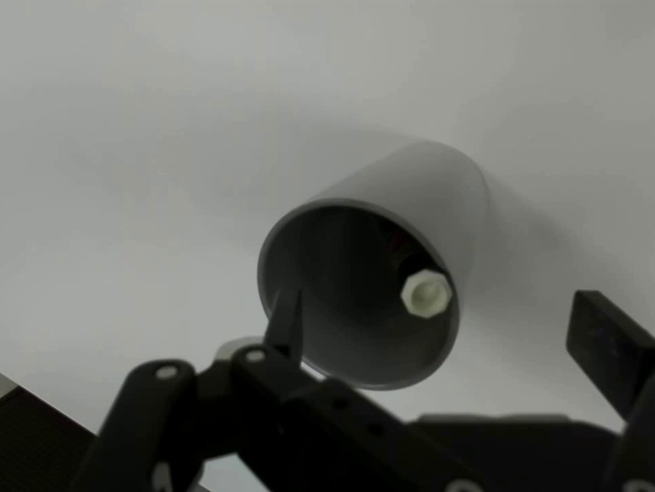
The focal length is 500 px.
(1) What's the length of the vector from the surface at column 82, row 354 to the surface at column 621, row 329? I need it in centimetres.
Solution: The distance of the surface at column 82, row 354 from the surface at column 621, row 329 is about 52.4 centimetres.
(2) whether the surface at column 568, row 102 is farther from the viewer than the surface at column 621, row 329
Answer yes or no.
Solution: yes
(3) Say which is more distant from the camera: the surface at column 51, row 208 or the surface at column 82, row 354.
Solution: Between the surface at column 51, row 208 and the surface at column 82, row 354, the object deeper in the scene is the surface at column 82, row 354.
